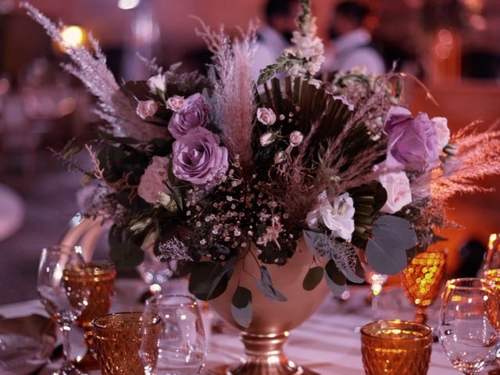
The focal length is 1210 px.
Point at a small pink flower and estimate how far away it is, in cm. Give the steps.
Position in the image: (154, 180)
Opposite edges: (147, 201), (162, 157)
Apparent span = √((162 - 147)² + (201 - 157)²) = 46 px
True span ≈ 6.2 cm
Depth = focal length · true span / apparent span = 1210 · 6.2 / 46 = 163.1 cm
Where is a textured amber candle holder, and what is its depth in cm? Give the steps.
Position in the image: (95, 301)
Opposite edges: (87, 370), (94, 262)
Apparent span = √((94 - 87)² + (370 - 262)²) = 108 px
True span ≈ 15.3 cm
Depth = focal length · true span / apparent span = 1210 · 15.3 / 108 = 171.4 cm
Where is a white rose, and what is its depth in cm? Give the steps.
Position in the image: (333, 216)
Opposite edges: (314, 208), (353, 222)
Apparent span = √((353 - 314)² + (222 - 208)²) = 41 px
True span ≈ 5.1 cm
Depth = focal length · true span / apparent span = 1210 · 5.1 / 41 = 150.5 cm
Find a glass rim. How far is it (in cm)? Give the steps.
Position in the image: (403, 326)
Opposite edges: (362, 327), (431, 331)
Apparent span = √((431 - 362)² + (331 - 327)²) = 69 px
True span ≈ 8.4 cm
Depth = focal length · true span / apparent span = 1210 · 8.4 / 69 = 147.3 cm
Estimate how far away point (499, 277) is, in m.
1.694
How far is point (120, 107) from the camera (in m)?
1.645
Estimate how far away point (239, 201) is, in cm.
153.3
